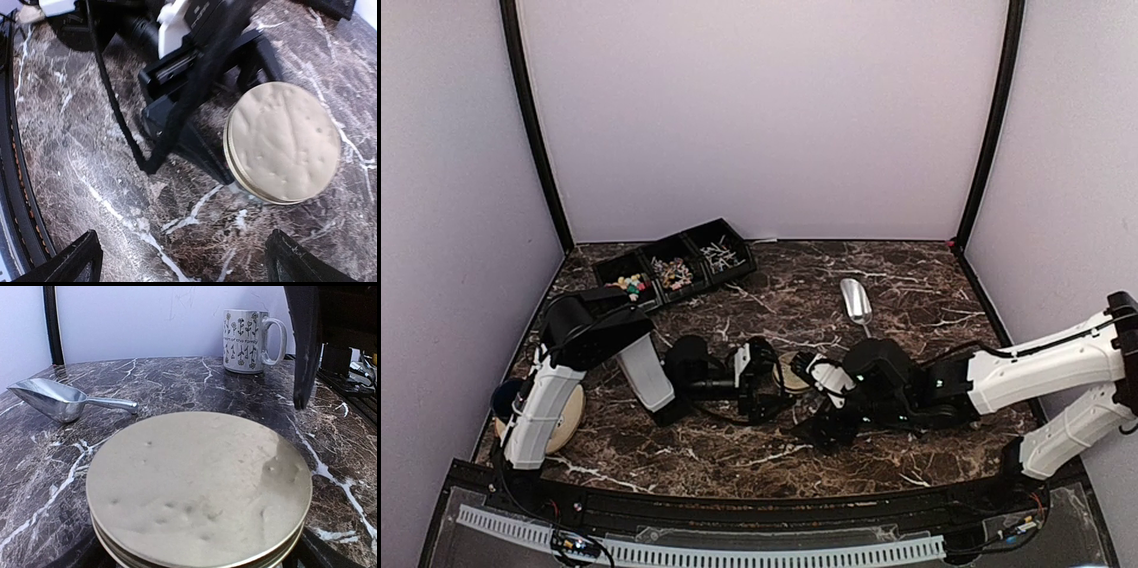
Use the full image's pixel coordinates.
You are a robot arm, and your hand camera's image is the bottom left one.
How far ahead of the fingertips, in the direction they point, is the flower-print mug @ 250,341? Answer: It's 32.5 cm.
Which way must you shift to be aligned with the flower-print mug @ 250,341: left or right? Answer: Hmm, right.
